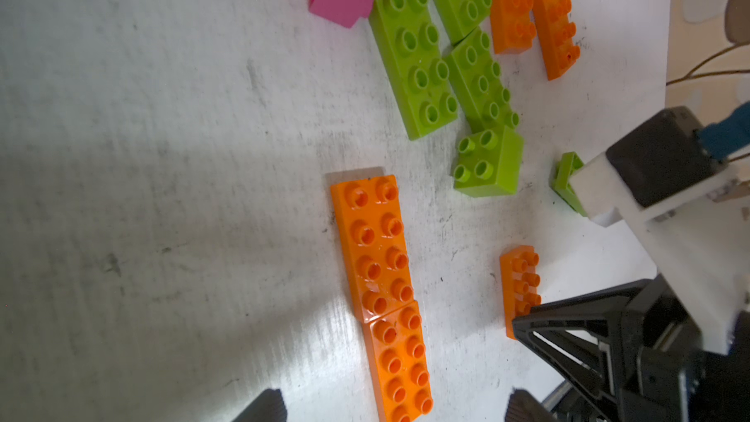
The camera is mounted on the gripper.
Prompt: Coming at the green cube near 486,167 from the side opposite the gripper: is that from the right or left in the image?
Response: Right

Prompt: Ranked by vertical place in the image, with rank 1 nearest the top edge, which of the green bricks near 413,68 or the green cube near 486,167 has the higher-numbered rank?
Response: The green cube

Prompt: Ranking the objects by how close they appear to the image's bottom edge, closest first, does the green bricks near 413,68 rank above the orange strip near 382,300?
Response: No

